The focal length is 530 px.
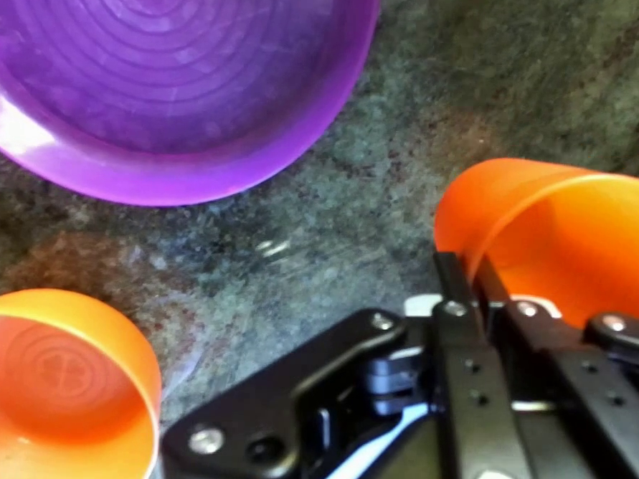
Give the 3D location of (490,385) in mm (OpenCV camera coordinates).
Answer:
(30, 26, 91)

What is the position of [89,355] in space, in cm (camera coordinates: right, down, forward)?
(-11.7, 5.9, 28.0)

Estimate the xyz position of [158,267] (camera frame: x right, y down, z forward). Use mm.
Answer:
(-79, 14, 267)

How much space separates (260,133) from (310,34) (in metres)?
0.048

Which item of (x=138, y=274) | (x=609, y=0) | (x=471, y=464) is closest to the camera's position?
(x=471, y=464)

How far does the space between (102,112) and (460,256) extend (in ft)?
0.556

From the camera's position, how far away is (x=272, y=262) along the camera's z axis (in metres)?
0.266

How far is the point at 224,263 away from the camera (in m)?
0.266

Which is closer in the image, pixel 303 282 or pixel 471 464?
pixel 471 464

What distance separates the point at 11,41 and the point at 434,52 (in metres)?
0.179

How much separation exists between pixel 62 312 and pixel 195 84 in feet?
0.373

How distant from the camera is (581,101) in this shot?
235 mm

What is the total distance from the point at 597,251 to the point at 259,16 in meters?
0.167

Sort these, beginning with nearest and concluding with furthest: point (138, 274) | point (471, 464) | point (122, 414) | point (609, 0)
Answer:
point (471, 464)
point (609, 0)
point (138, 274)
point (122, 414)

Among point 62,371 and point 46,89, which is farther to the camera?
point 62,371

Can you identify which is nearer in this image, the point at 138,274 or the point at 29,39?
the point at 29,39

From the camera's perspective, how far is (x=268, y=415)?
9.2 centimetres

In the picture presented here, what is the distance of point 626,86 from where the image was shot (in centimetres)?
23.2

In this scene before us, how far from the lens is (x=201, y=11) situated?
0.223m

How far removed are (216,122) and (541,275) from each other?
0.158 meters

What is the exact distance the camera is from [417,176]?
9.80 inches

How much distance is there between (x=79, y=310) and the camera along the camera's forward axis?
0.244 metres

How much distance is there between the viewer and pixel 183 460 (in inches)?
3.24
